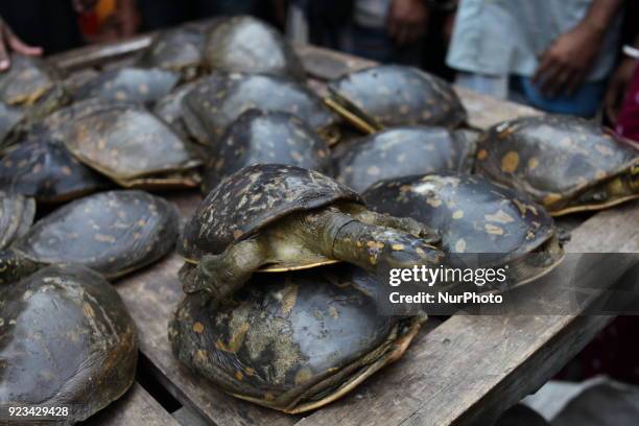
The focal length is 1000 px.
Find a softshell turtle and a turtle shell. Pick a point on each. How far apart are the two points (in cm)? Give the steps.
Softshell turtle: pixel (291, 231), depth ≈ 89.6 cm
Turtle shell: pixel (290, 338), depth ≈ 88.0 cm
Difference across the image ≈ 9.4 cm
Depth difference = 89.6 − 88.0 = 1.6 cm
Straight-line distance = √(difference across the image² + depth difference²) = √(9.4² + 1.6²) = 9.5 cm
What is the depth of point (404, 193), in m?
1.02
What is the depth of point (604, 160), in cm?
110.3
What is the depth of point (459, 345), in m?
0.94
